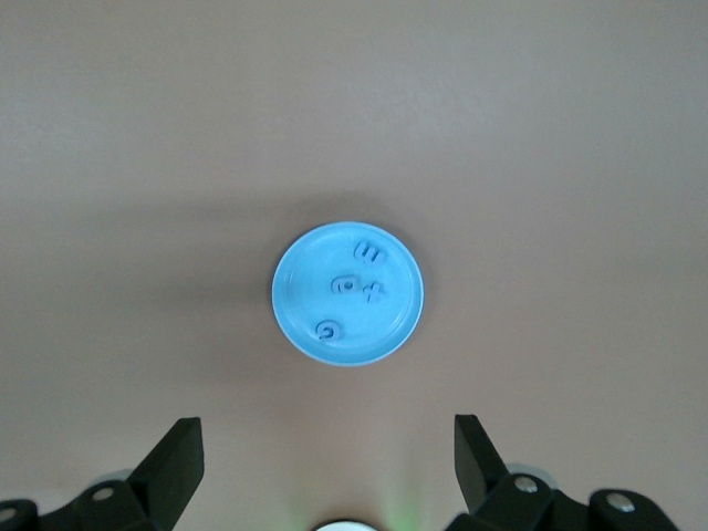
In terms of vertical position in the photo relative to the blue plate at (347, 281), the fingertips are further down.
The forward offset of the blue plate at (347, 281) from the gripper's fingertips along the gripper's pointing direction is 40.9 centimeters.
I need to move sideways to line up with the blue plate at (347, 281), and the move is 0.3 centimeters right.
